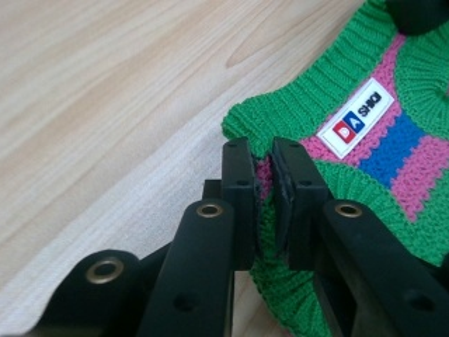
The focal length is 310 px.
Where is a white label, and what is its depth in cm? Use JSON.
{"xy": [355, 118], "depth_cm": 12.1}
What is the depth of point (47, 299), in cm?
10.9
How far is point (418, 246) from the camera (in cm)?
10.0
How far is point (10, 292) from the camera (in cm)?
11.0
